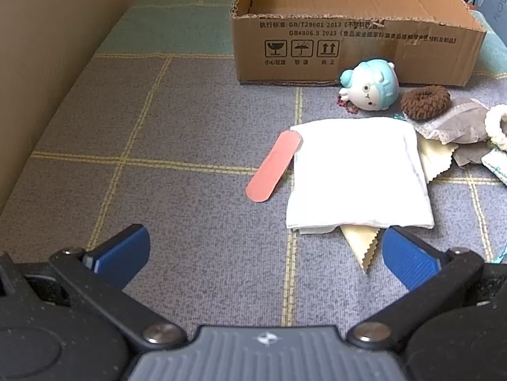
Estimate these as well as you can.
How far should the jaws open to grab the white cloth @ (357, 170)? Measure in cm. Approx. 9.9cm.
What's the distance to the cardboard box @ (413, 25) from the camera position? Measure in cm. Approx. 29.3cm.
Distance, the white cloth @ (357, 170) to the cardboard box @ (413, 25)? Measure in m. Approx. 0.148m.
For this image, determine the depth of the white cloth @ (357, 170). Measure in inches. Approx. 10.0in.
